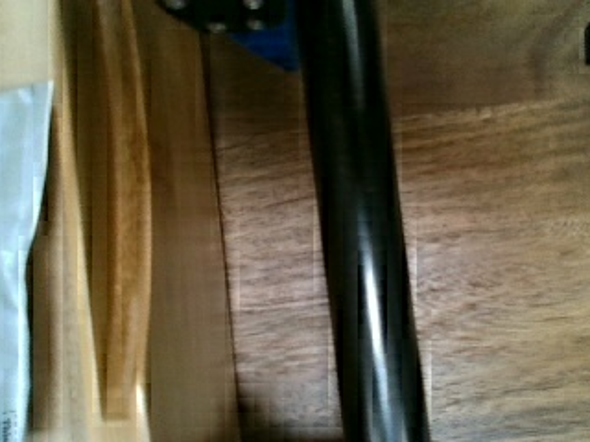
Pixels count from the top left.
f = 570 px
The distance between the camera and the spot at pixel (244, 279) comes out to 21.1 cm.
The spot at pixel (299, 157) lies at roughly 21.2 cm from the camera.
The distance from the camera to the spot at pixel (395, 30) is 21.1 cm.
The spot at pixel (295, 264) is at a depth of 21.0 cm.
The direct distance between the spot at pixel (395, 30) and the spot at pixel (299, 157) works out to 6.0 cm.
The actual distance between the spot at pixel (295, 264) and the spot at pixel (496, 369) is close to 8.2 cm.
Seen from the camera, the spot at pixel (496, 369) lies at a depth of 20.4 cm.
